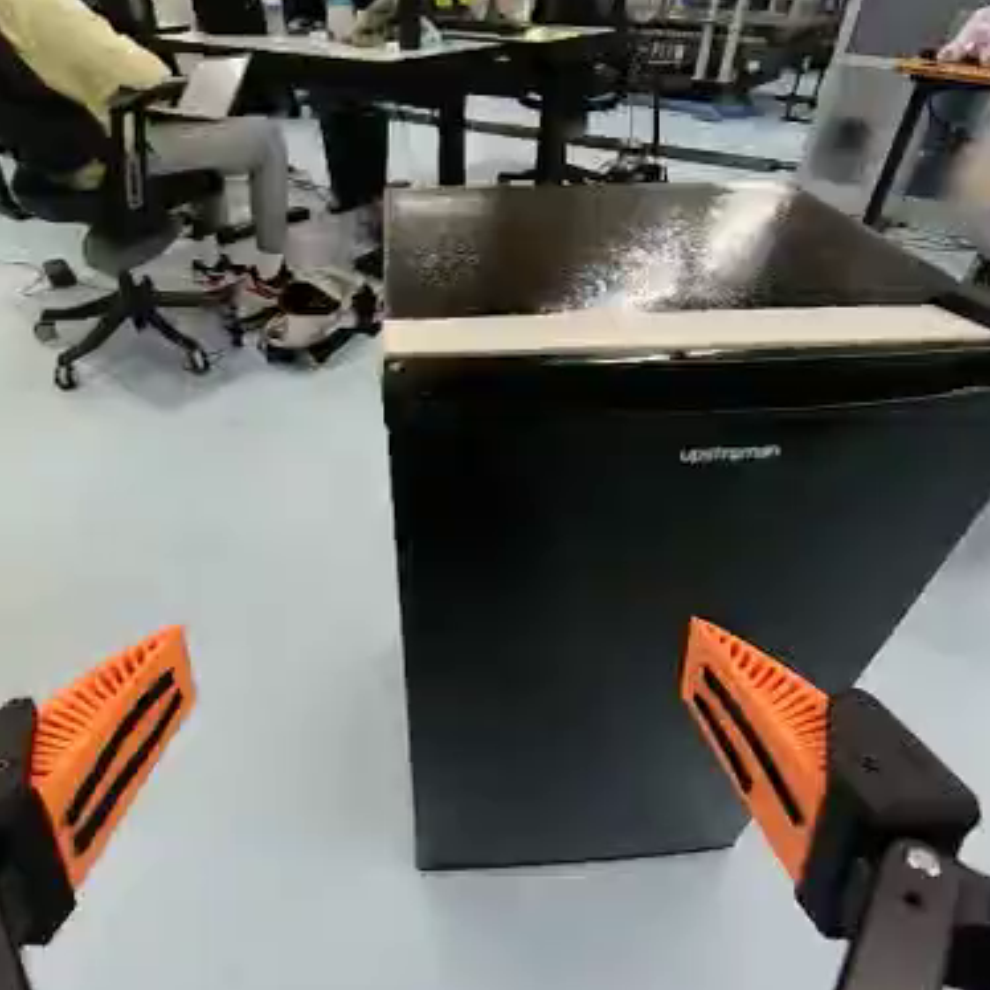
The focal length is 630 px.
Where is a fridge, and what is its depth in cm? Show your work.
Position in the image: (628, 581)
Endpoints: (396, 530), (978, 516)
Size in pixels = √((978 − 396)² + (530 − 516)²) = 582 px
Real size ≈ 45.6 cm
Depth = focal length × real size ÷ size in pixels = 630 × 45.6 ÷ 582 = 49.4 cm
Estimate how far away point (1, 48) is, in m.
1.43
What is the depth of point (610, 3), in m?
2.43
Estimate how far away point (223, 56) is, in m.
1.89
